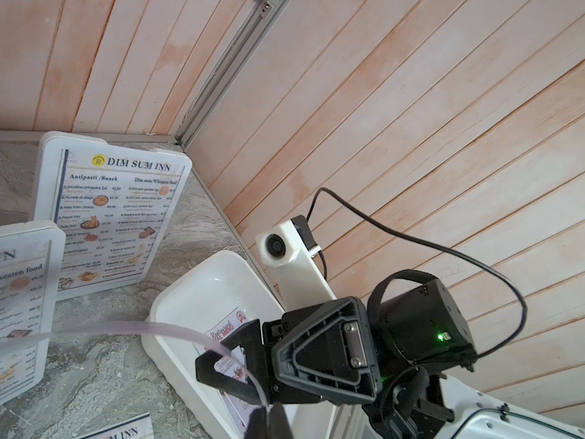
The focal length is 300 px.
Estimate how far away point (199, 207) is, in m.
0.681
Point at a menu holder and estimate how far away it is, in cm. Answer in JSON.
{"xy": [105, 190], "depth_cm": 32.8}
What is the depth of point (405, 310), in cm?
27.5
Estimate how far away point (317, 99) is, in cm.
62.8
